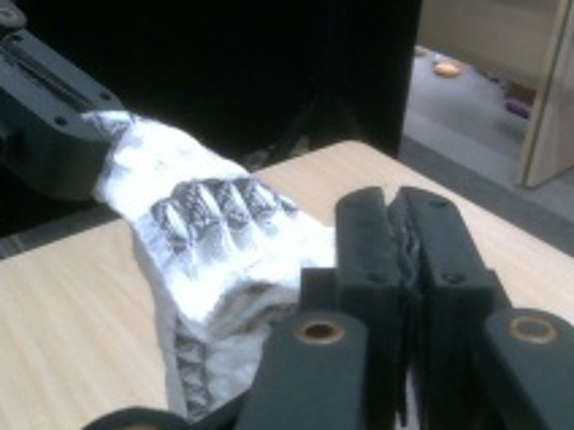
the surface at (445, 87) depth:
254 cm
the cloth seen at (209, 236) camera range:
13 cm
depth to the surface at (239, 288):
12 cm
